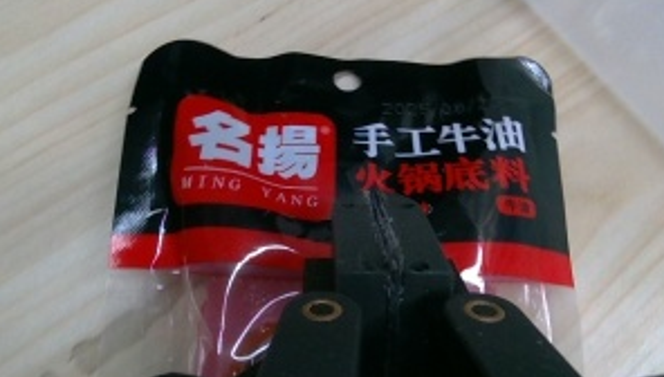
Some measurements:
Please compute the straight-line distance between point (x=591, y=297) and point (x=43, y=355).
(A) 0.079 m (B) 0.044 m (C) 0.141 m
(C)
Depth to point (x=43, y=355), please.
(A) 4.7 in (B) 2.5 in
(A)
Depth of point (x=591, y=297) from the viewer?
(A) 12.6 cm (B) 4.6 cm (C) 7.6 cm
(A)
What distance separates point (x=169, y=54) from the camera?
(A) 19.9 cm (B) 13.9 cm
(B)
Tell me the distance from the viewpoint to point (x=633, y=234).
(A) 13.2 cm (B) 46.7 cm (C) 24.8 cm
(A)
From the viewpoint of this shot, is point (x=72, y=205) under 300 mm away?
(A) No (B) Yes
(B)
